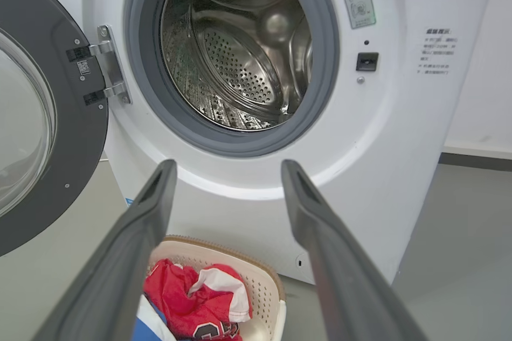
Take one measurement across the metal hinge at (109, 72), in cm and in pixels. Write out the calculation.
Actual size ~ 12.0 cm
Opposite edges: (97, 29), (117, 97)
Apparent size = sqrt((117 - 97)**2 + (97 - 29)**2) = 71 px
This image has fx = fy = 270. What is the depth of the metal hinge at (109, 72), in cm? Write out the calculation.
Distance from the camera = focal length * actual size / apparent size = 270 * 12.0 / 71 = 45.6 cm
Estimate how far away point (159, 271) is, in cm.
51.8
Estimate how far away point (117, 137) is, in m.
0.56
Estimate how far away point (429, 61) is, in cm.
27.8
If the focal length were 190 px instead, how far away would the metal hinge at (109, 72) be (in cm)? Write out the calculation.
Distance from the camera = focal length * actual size / apparent size = 190 * 12.0 / 71 = 32.1 cm
